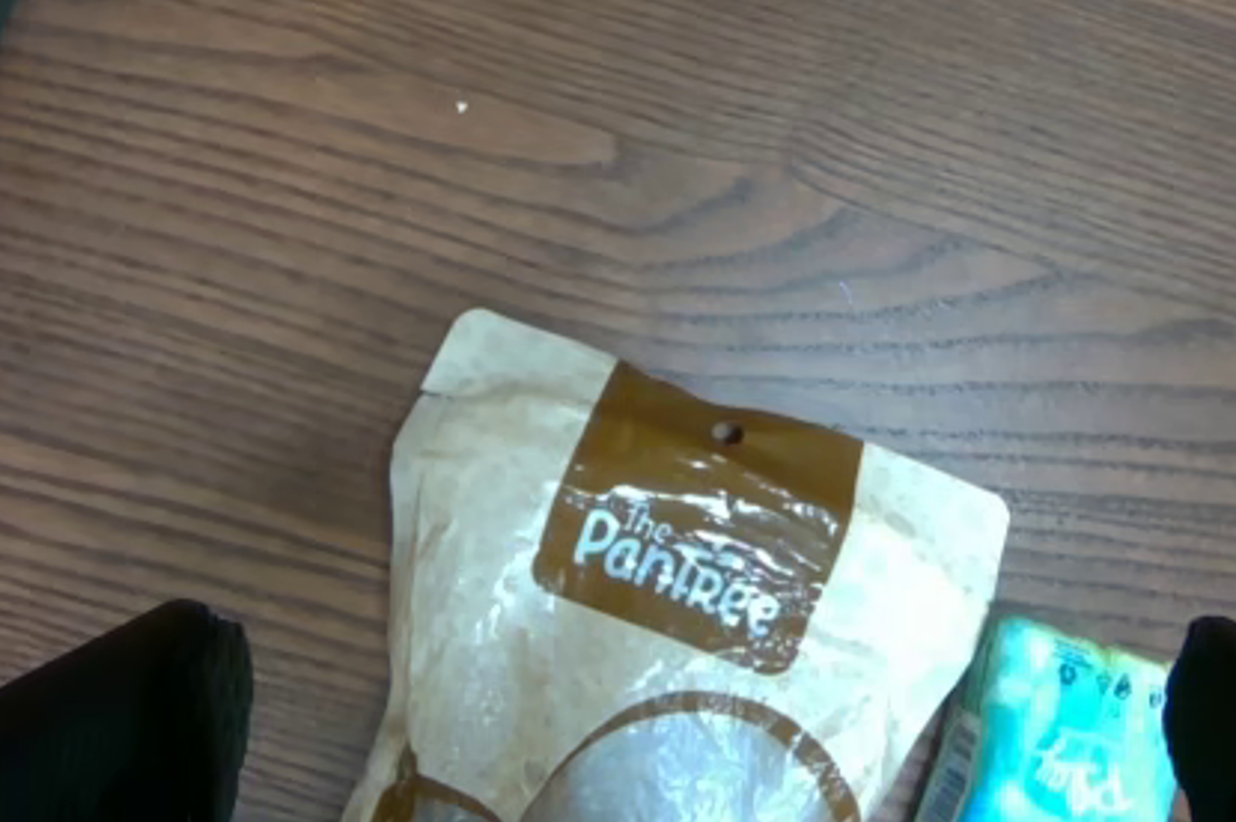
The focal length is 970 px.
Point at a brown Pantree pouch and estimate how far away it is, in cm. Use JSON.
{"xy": [692, 579], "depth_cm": 22.9}
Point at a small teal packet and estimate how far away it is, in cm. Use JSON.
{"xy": [1049, 781], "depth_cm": 22.9}
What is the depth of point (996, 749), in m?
0.230
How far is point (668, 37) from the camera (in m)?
0.279
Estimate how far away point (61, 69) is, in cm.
26.0
